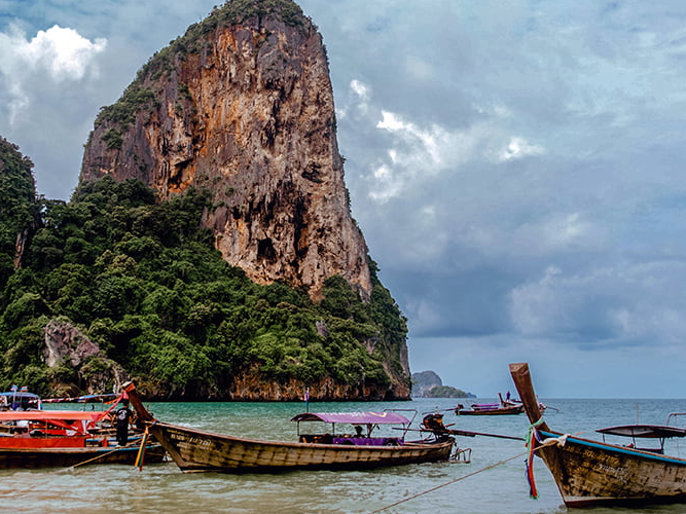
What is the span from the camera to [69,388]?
168ft

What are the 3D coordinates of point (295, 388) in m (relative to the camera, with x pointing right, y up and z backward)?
(-4.33, -11.59, -64.91)

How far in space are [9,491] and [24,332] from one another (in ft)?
152

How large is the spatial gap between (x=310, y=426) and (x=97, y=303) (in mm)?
36042

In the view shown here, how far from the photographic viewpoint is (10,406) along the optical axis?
31.0m

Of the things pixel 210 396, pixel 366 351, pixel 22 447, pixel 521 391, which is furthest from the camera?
pixel 366 351

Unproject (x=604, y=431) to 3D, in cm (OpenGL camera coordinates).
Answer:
(540, -366, -1630)

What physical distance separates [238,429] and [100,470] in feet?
45.0

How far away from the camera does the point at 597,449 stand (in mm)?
12579

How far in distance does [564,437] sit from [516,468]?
346 inches

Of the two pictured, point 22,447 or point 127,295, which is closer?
point 22,447

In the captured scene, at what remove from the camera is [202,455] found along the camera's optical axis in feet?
52.4

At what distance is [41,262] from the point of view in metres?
72.9

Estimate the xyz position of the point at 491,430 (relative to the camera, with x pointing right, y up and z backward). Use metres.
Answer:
(7.53, -9.03, -39.64)

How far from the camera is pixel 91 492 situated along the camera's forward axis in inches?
527

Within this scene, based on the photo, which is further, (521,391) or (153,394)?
(153,394)

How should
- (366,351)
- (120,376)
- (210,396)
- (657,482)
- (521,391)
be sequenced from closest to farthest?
(521,391) < (657,482) < (120,376) < (210,396) < (366,351)

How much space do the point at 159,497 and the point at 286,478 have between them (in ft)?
11.9

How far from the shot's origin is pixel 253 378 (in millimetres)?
65105

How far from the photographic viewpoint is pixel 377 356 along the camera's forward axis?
265 ft

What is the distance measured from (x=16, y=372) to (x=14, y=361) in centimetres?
124

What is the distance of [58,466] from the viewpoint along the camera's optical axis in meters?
16.8

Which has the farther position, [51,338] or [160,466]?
[51,338]
